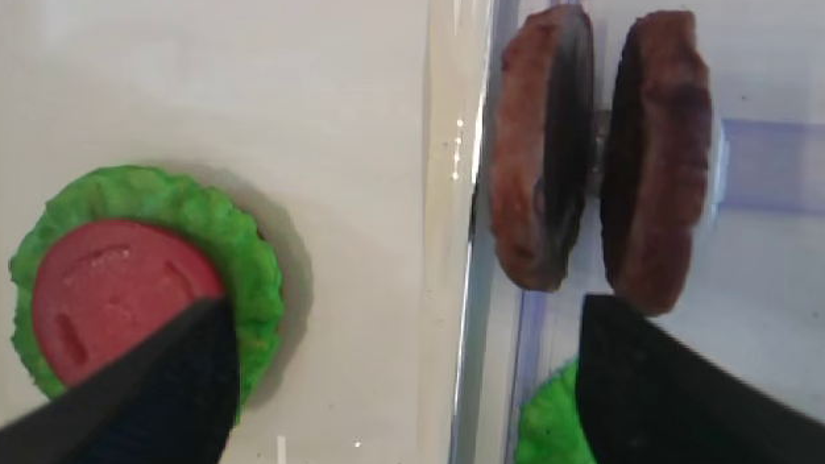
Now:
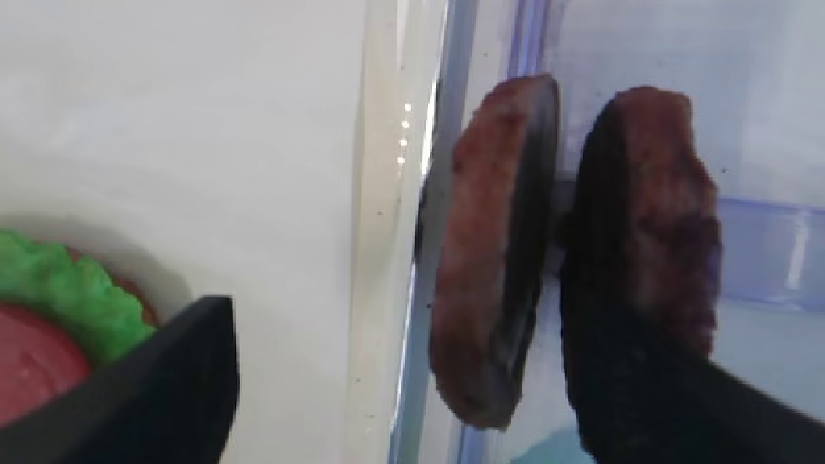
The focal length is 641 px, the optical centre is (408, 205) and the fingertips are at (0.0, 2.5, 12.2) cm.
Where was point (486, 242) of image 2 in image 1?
[528, 116]
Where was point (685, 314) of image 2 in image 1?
[684, 159]
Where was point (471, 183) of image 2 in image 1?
[516, 76]
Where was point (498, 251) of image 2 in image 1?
[538, 122]
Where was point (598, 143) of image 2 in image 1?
[624, 64]
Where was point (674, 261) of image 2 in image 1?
[673, 119]
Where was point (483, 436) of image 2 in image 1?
[539, 339]
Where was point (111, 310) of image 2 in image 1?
[232, 228]
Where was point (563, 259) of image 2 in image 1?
[602, 178]
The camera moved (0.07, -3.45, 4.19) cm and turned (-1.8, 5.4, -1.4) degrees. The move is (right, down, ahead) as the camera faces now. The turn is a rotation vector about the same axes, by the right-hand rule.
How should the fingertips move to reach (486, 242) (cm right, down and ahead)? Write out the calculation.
In image 1: (528, 116)
Lens distortion: small
Without the rotation = (528, 116) rotated by (1.8, -5.4, 1.4) degrees = (469, 99)
Shift in y = 99 − 242 = -143 px
Pixels from centre = 99 − 205 = -106 px
Depth = (focal length × move down − pixels from centre × move ahead) / shift = (641 × (-3.45) − (-106) × 4.19) / (-143) = (-2211.45 − (-444.14)) / (-143) = -1767.31 / (-143) = 12.4 cm
Right of the camera = (x − centre x) × depth / focal length = (486 − 408) × 12.4 / 641 = 1.5 cm
Down from the camera = (y − centre y) × depth / focal length = (242 − 205) × 12.4 / 641 = 0.7 cm
From the fingertips = (right, down, depth) − fingertips = (1.5, 0.7, 12.4) − (0.0, 2.5, 12.2) = (1.5, -1.8, 0.2) cm
Between the fingers? maybe
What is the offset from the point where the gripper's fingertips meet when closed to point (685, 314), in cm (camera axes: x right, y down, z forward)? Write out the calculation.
In image 1: (684, 159)
Lens distortion: small
Without the rotation = (684, 159) rotated by (1.8, -5.4, 1.4) degrees = (617, 146)
Shift in y = 146 − 314 = -168 px
Pixels from centre = 146 − 205 = -59 px
Depth = (focal length × move down − pixels from centre × move ahead) / shift = (641 × (-3.45) − (-59) × 4.19) / (-168) = (-2211.45 − (-247.21)) / (-168) = -1964.24 / (-168) = 11.7 cm
Right of the camera = (x − centre x) × depth / focal length = (685 − 408) × 11.7 / 641 = 5.1 cm
Down from the camera = (y − centre y) × depth / focal length = (314 − 205) × 11.7 / 641 = 2.0 cm
From the fingertips = (right, down, depth) − fingertips = (5.1, 2.0, 11.7) − (0.0, 2.5, 12.2) = (5.1, -0.5, -0.5) cm
Between the fingers? no
